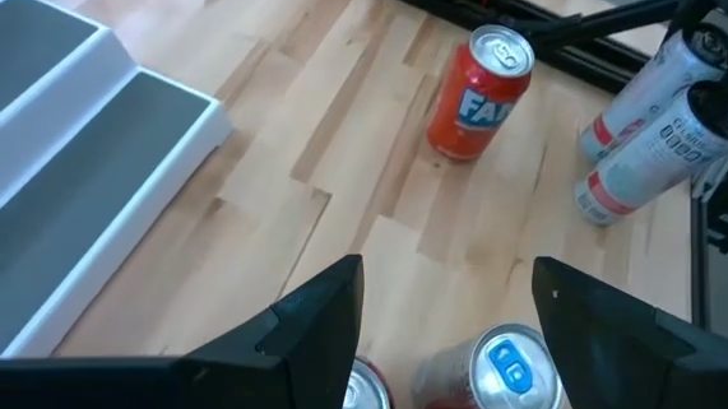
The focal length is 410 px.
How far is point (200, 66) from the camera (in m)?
0.40
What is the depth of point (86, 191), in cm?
28.7
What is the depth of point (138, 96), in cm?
32.8
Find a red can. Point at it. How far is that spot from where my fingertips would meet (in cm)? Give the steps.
Where the fingertips would meet: at (449, 273), depth ≈ 11.0 cm
Red can: at (486, 84), depth ≈ 31.9 cm
Ahead = object depth - fingertip depth = 31.9 - 11.0 = 20.9 cm
Right of the fingertips ≈ 4.8 cm
Down from the fingertips ≈ -11.0 cm
Total distance = √(ahead² + right² + down²) = √(20.9² + 4.8² + (-11.0)²) = 24.1 cm
